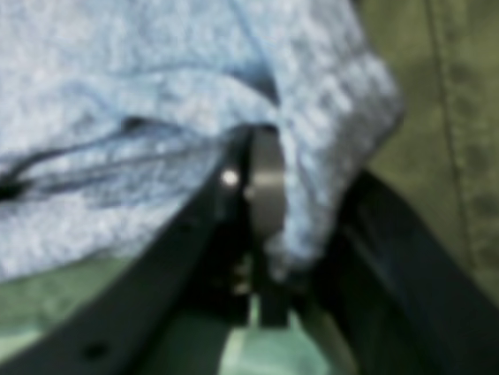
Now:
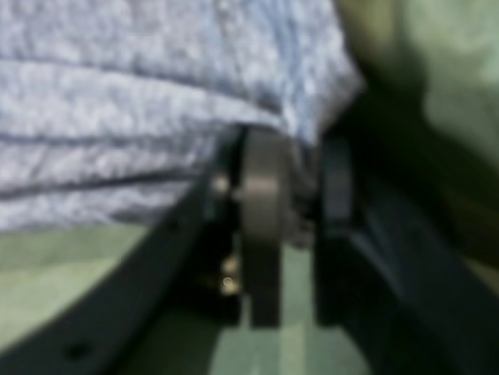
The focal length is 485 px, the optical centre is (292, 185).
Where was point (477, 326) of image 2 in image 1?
on the gripper
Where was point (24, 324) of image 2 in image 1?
out of view
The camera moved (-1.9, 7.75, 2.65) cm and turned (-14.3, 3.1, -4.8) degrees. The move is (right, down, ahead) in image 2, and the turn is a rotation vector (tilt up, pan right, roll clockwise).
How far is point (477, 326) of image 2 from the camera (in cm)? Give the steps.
In image 1: it moves with the camera, so can't triangulate
Depth ~ 6.2 cm
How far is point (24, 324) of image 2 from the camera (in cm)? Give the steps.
In image 1: out of view, so can't triangulate
Depth ~ 14.2 cm
